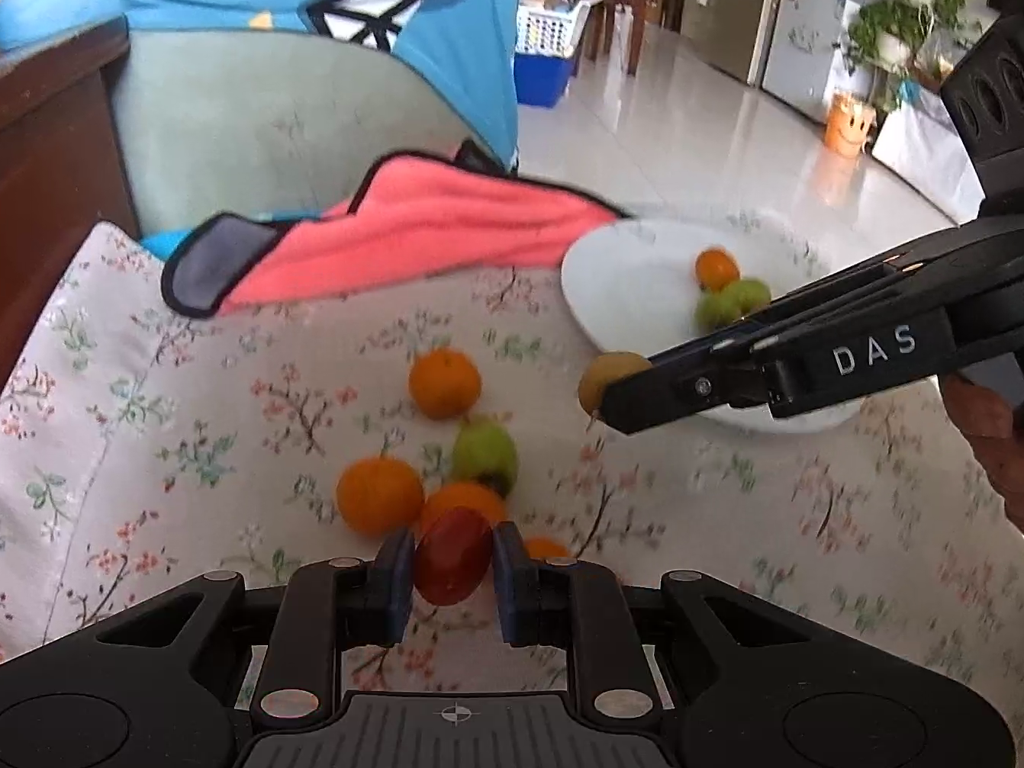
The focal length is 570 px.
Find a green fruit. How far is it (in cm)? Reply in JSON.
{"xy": [485, 457], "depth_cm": 21.8}
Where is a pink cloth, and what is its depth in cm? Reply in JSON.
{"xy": [411, 239], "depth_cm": 34.1}
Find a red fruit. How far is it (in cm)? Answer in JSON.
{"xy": [452, 563], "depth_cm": 13.8}
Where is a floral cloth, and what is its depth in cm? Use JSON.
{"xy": [151, 423], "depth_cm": 25.4}
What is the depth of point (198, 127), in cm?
37.0
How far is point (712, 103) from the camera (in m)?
2.011
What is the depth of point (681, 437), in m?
0.257
